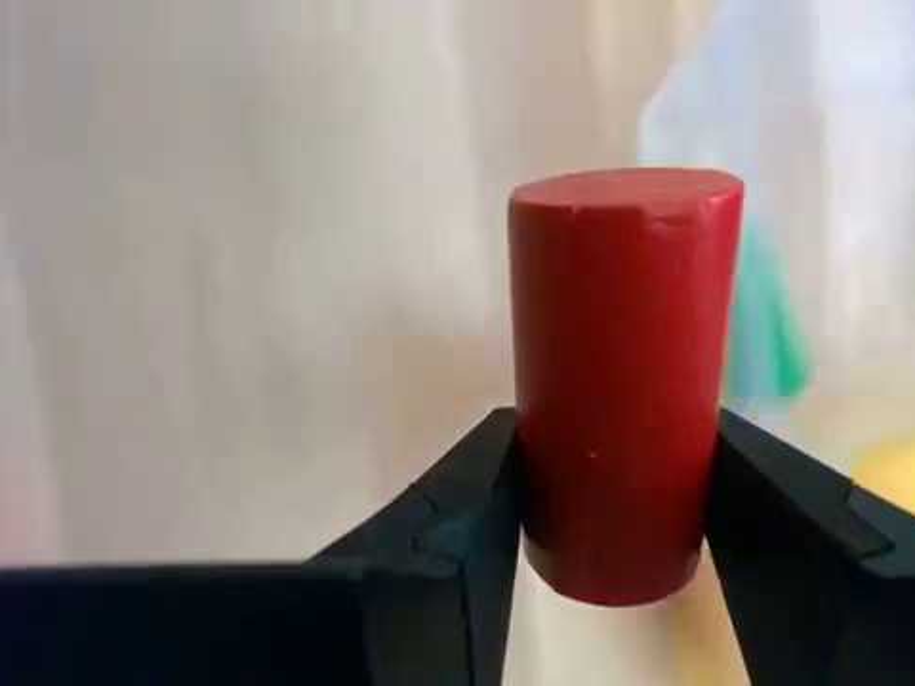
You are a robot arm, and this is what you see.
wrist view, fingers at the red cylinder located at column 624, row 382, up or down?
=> up
